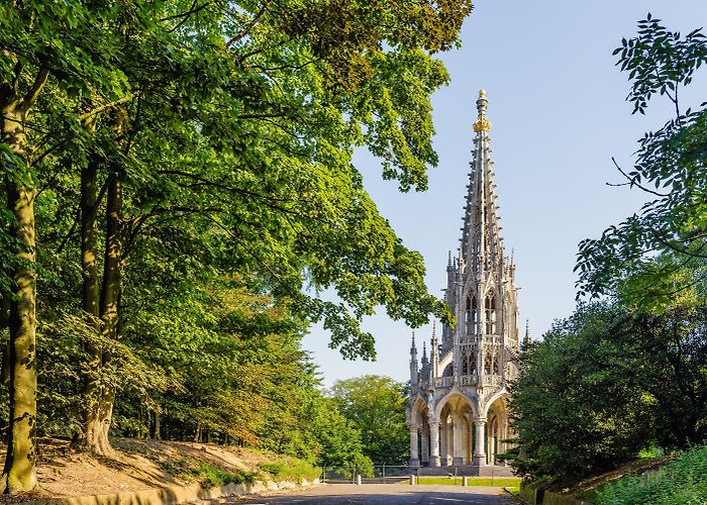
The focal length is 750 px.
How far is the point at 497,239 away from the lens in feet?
247

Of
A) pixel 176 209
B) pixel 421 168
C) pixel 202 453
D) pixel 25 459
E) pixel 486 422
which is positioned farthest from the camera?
pixel 486 422

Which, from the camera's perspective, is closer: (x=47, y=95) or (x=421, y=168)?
(x=47, y=95)

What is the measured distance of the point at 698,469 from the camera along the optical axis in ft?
35.9

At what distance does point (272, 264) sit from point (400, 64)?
556 cm

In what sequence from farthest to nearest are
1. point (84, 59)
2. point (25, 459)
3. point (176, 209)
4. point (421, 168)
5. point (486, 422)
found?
1. point (486, 422)
2. point (421, 168)
3. point (176, 209)
4. point (25, 459)
5. point (84, 59)

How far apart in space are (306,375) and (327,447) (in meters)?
23.9

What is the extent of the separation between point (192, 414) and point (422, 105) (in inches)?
525

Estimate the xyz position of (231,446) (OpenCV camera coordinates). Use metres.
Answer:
(-5.08, 8.12, 31.36)

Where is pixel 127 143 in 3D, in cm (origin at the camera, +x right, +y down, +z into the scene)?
(-445, -214, 1481)

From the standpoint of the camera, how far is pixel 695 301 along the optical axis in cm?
1571

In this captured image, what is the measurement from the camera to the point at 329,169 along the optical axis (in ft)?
55.0

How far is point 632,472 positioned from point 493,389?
55.2 m

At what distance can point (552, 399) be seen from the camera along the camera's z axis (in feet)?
56.5

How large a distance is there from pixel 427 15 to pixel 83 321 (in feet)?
26.3

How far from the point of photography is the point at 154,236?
1689 cm

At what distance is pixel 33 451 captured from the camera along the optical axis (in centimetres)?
1155

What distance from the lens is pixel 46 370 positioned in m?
13.3

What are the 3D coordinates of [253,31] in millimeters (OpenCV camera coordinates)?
(-2091, -4591, 15617)

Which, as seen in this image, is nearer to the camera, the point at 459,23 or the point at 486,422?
the point at 459,23

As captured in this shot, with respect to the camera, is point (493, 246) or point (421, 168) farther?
point (493, 246)

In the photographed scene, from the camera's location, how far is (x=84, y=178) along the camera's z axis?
15156 millimetres

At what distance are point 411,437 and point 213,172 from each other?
60.1 metres
